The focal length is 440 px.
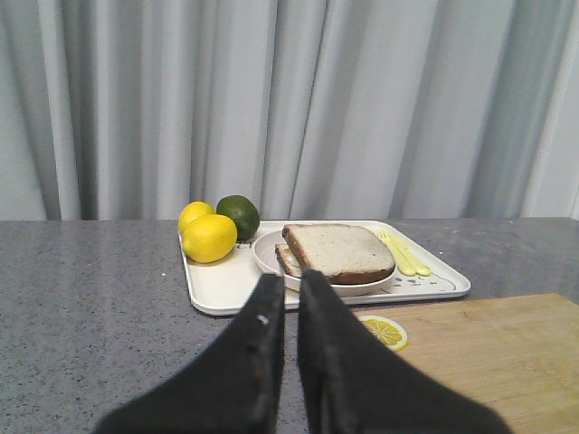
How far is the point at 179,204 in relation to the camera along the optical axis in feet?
2.525

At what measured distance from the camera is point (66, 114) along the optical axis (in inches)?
26.73

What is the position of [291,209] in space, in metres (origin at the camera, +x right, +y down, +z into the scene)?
(0.003, 0.024, 0.844)

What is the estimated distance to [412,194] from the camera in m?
0.956

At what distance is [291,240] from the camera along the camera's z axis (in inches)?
22.76

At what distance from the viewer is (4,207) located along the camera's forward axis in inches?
27.02

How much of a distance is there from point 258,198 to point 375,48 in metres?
0.358

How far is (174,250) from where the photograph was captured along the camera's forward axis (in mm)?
642

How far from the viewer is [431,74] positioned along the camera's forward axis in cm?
86.8

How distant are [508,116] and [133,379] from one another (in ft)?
2.903

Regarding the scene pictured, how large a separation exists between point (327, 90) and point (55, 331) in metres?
0.553

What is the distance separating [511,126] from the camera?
37.63 inches

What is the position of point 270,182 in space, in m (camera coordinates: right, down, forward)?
(-0.035, -0.027, 0.812)

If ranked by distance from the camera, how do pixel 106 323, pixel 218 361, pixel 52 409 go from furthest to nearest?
1. pixel 106 323
2. pixel 52 409
3. pixel 218 361

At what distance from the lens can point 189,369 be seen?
0.071 metres

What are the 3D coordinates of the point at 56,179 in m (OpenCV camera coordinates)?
(-0.375, -0.028, 0.718)

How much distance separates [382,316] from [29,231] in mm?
518

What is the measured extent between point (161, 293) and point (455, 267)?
0.438 meters

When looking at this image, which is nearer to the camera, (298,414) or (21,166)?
(298,414)

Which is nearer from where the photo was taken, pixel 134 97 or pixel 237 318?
pixel 237 318

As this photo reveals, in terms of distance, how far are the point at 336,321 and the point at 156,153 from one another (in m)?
0.708

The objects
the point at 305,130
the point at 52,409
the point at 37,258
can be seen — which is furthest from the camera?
the point at 305,130

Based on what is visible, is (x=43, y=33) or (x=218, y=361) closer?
(x=218, y=361)
